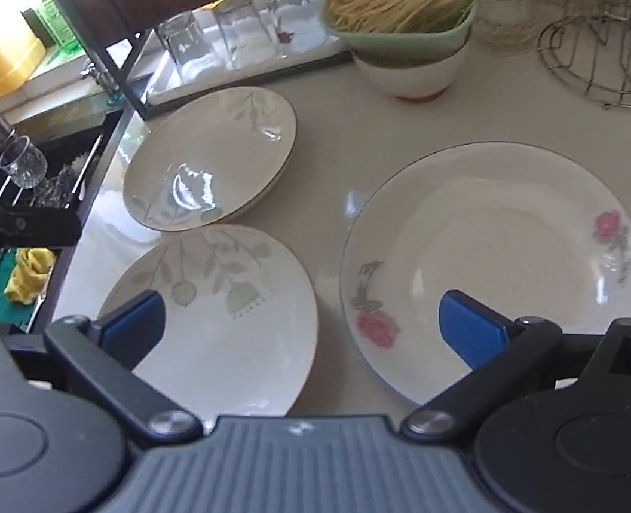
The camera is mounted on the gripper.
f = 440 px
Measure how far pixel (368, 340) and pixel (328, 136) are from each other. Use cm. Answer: 22.3cm
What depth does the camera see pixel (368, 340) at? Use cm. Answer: 27.0cm
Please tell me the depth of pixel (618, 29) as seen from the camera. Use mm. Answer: 370mm
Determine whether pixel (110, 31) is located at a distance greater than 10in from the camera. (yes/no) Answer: Yes
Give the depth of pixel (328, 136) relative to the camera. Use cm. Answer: 41.4cm
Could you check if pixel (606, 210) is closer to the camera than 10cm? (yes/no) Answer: No
